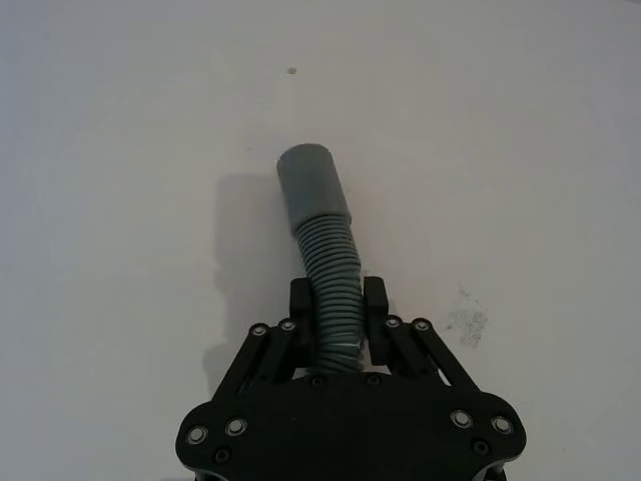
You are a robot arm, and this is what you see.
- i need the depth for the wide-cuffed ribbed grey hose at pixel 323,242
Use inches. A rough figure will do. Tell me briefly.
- The wide-cuffed ribbed grey hose at pixel 323,242 is at a depth of 7 in.
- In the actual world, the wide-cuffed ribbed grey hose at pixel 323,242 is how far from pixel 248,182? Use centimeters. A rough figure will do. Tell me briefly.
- Straight-line distance, the wide-cuffed ribbed grey hose at pixel 323,242 to pixel 248,182: 6 cm.
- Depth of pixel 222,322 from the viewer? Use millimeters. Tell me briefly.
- The depth of pixel 222,322 is 168 mm.
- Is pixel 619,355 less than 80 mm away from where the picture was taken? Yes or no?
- No
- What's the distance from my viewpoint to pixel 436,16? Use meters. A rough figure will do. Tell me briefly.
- Looking through the camera, pixel 436,16 is about 0.24 m away.
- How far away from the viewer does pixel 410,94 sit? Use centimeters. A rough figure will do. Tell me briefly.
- The estimated depth of pixel 410,94 from the camera is 22 cm.
